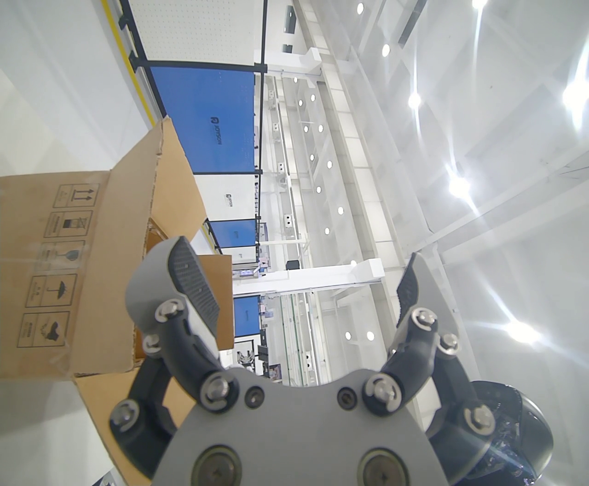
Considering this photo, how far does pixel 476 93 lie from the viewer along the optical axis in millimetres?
3556

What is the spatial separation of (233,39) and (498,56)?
13.805ft

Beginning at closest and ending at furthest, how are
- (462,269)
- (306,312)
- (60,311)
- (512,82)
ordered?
(60,311), (512,82), (462,269), (306,312)

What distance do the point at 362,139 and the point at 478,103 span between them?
3113 mm

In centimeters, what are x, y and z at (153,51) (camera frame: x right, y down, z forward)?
(-125.1, -161.5, 172.1)

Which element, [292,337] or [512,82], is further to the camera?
[292,337]

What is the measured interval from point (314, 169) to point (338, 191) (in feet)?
6.419

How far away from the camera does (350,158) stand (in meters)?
6.153

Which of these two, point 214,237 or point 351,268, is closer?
point 214,237

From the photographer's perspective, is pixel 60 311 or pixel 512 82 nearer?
pixel 60 311

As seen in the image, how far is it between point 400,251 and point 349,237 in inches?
64.29

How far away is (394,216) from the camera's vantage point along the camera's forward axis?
18.234ft

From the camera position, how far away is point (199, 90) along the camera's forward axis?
2.048 m

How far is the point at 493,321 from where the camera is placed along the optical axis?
142.04 inches

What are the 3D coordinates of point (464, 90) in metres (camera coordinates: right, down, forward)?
(2.956, -2.760, 3.740)

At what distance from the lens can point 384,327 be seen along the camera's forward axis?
18.362ft

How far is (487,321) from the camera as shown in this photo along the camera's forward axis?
12.154ft

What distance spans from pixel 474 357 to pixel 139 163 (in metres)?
5.523

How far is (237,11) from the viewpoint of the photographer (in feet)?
5.117

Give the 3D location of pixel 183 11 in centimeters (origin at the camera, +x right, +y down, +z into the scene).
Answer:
(-89.4, -174.9, 151.6)

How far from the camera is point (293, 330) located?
761.6 centimetres

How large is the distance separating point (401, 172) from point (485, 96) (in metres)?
2.059

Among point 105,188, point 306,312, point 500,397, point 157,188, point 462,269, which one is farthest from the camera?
point 306,312
